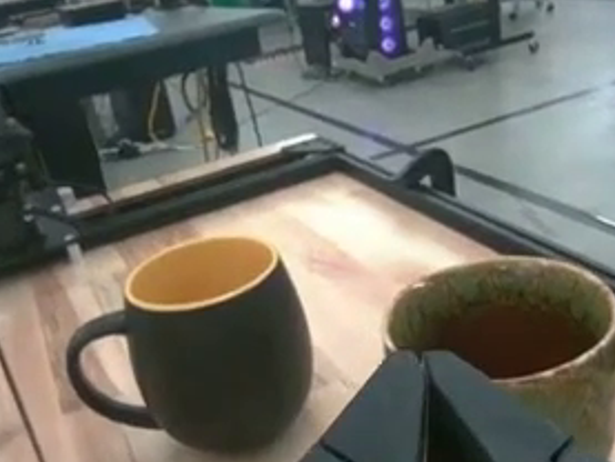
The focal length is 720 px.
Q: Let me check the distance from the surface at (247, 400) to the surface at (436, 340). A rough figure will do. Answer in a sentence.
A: My estimate is 112mm.
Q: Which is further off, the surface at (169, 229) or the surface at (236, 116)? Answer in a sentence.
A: The surface at (236, 116) is the farther one.
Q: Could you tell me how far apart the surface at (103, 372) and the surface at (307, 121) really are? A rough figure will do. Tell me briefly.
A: Roughly 4181mm in a straight line.
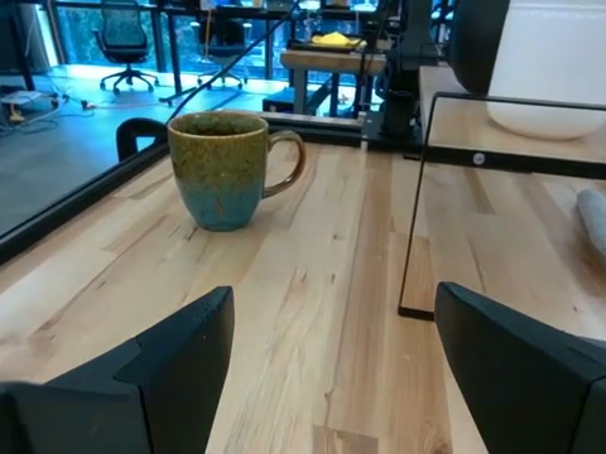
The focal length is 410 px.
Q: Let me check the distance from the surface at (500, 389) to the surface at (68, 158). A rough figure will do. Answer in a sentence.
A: My estimate is 3390mm.
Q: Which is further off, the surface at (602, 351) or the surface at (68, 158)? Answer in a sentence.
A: The surface at (68, 158) is the farther one.
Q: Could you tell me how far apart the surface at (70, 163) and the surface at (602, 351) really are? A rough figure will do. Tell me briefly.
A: Roughly 3310mm in a straight line.
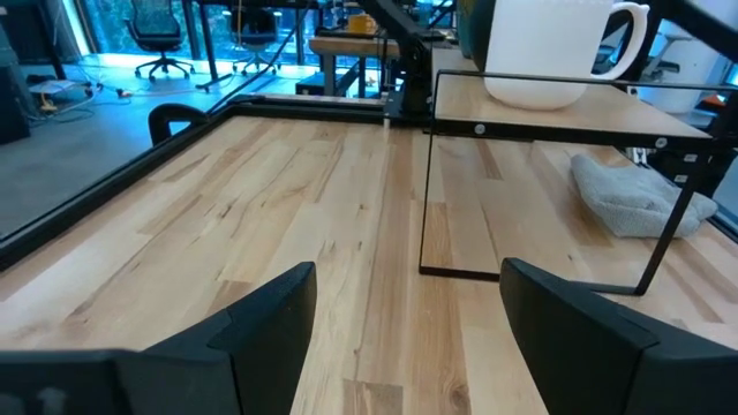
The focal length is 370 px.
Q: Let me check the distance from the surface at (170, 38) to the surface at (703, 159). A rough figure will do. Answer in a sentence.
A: My estimate is 4798mm.
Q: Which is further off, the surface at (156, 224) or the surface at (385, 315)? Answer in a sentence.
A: The surface at (156, 224) is the farther one.
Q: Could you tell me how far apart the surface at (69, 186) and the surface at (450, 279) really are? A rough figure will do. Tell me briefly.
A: Roughly 2634mm in a straight line.
